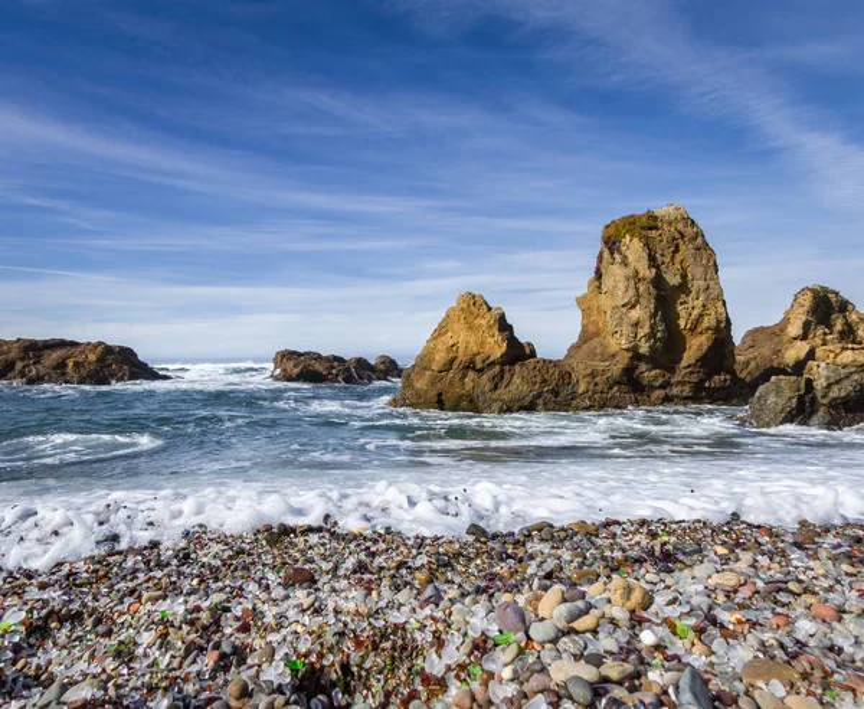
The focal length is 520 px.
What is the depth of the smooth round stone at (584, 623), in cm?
367.4
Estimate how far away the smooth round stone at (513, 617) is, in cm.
379.1
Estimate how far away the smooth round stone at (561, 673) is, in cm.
325.4
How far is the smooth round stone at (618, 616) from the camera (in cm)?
379.1
